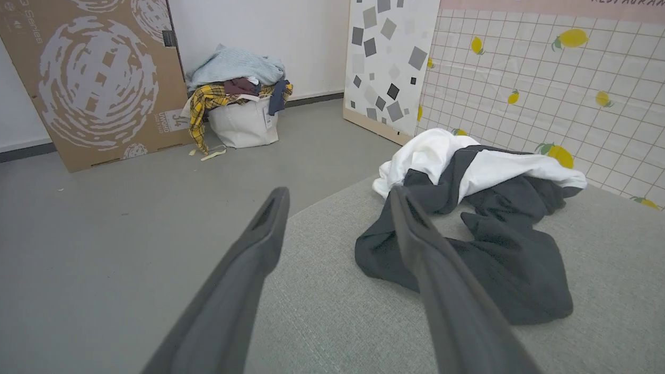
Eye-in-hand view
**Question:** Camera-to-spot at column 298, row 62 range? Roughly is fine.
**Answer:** 169 cm.

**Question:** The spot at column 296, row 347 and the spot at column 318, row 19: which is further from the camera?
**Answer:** The spot at column 318, row 19.

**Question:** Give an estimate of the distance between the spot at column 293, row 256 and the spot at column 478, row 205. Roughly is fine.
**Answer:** 23 cm.

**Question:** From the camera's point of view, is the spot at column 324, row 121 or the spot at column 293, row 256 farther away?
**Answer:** The spot at column 324, row 121.

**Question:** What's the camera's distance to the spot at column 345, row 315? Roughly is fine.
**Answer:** 24 cm.

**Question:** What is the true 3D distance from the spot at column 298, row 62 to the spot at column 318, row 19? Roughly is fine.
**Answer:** 29 cm.

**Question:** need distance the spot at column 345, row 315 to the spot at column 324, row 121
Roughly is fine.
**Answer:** 151 cm.

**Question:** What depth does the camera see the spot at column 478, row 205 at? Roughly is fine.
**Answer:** 32 cm.

